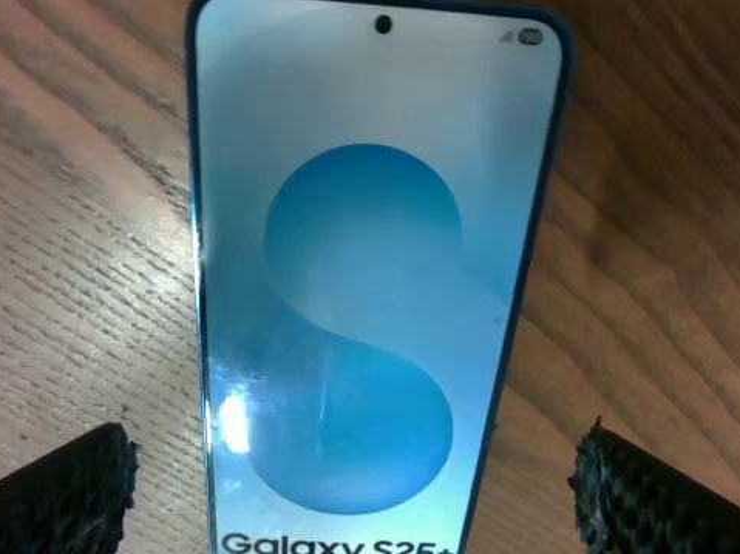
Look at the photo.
Q1. how much left or right till im lined up with the phone at column 363, row 293
Roughly is fine. Write numbers in words.
A1. Two millimetres right

Q2. Please tell me the depth of the phone at column 363, row 293 as seen from the camera. Roughly is fine. Write numbers in words.
A2. One hundred fifteen millimetres

